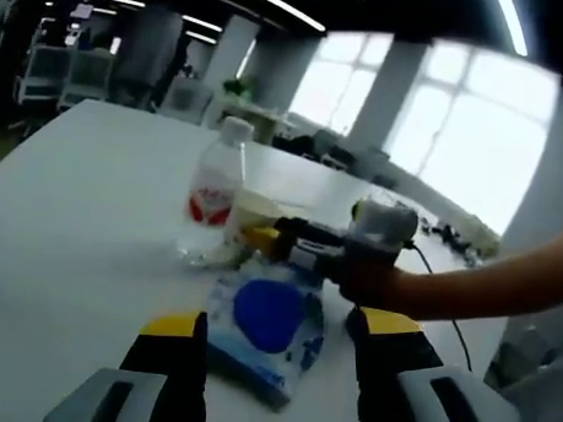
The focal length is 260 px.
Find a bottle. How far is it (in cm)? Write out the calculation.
Position in the image: (218, 176)
Endpoints: (190, 185), (234, 196)
Size in pixels = √((234 − 190)² + (196 − 185)²) = 45 px
True size ≈ 4.9 cm
Distance from the camera = focal length × true size ÷ size in pixels = 260 × 4.9 ÷ 45 = 28.3 cm
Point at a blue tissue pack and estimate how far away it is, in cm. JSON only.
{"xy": [265, 317], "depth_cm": 25.9}
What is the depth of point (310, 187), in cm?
87.1
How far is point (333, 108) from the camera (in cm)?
372.1
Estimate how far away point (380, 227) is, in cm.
26.8
